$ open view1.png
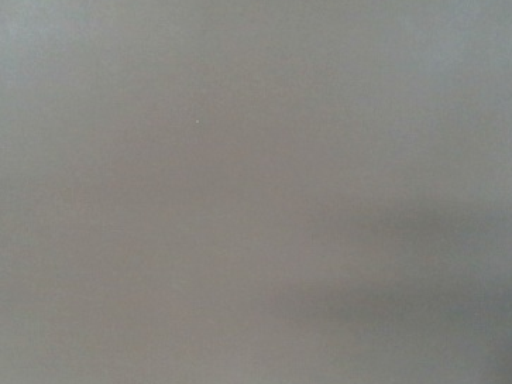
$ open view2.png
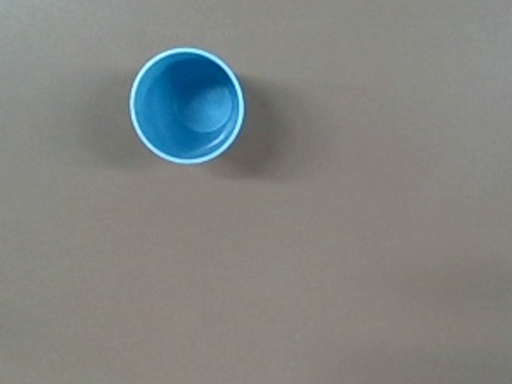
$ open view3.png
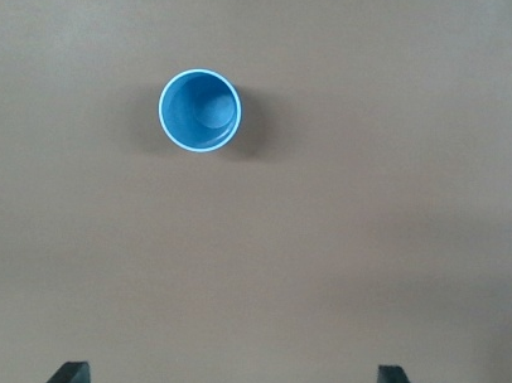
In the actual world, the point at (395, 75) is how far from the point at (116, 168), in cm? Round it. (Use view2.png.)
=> It's about 25 cm.
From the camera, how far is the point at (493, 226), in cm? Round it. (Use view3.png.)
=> About 59 cm from the camera.
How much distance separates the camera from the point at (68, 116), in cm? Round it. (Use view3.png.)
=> Estimated at 58 cm.
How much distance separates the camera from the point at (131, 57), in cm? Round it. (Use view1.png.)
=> It's 55 cm away.
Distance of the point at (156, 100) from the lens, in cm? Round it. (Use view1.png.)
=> About 56 cm.
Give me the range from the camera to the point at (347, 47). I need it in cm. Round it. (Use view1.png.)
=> 56 cm from the camera.
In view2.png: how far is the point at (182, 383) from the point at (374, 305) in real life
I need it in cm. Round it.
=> Just about 19 cm.
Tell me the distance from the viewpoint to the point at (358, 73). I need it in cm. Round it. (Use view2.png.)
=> I'd say 57 cm.
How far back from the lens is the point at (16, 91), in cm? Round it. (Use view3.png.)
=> Approximately 58 cm.
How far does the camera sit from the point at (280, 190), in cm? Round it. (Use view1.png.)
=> About 59 cm from the camera.
